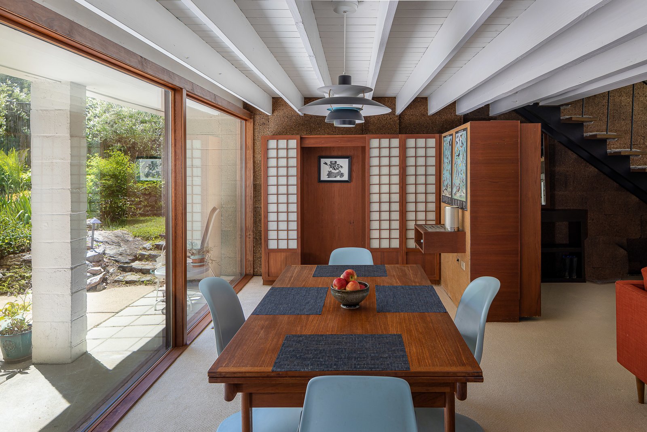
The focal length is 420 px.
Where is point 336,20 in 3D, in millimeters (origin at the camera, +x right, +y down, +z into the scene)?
(86, -1278, 2740)

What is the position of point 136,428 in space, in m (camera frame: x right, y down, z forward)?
(-1.05, 1.19, 2.35)

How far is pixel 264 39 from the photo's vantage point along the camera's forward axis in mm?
3133

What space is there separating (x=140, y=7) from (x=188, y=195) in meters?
1.74

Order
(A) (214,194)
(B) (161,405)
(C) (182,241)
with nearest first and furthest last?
(B) (161,405) < (C) (182,241) < (A) (214,194)

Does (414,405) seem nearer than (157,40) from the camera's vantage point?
Yes

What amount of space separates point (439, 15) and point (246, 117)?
3.26 metres

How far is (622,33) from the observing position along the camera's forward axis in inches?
82.9

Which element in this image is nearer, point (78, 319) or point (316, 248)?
point (78, 319)

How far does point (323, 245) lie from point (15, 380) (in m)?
4.28

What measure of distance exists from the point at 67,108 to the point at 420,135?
4017mm

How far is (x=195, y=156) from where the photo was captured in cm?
375

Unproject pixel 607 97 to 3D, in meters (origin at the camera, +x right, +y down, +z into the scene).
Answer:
(3.83, -1.59, 5.66)

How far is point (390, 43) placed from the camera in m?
3.20

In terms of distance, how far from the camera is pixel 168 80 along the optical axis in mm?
3092

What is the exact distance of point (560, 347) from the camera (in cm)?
343

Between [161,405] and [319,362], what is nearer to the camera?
[319,362]

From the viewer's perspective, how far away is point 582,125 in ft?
17.1

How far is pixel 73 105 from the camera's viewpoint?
2213mm

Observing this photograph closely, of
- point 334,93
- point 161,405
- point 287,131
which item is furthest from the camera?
point 287,131

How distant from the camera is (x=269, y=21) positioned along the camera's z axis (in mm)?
2750

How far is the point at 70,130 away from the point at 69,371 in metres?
1.25

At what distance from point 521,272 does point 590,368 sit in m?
1.11
